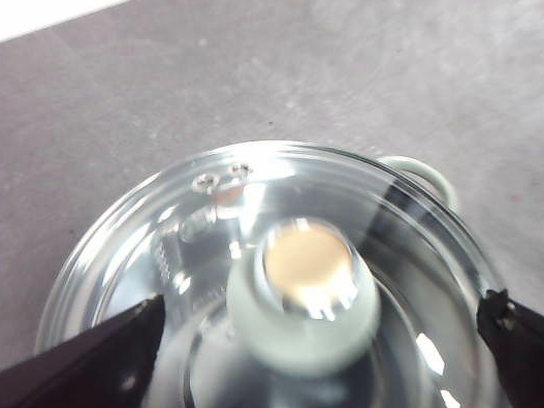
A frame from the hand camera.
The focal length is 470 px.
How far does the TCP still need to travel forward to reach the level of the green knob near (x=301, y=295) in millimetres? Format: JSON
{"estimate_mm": 60}
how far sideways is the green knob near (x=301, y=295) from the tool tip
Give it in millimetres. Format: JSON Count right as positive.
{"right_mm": -9}
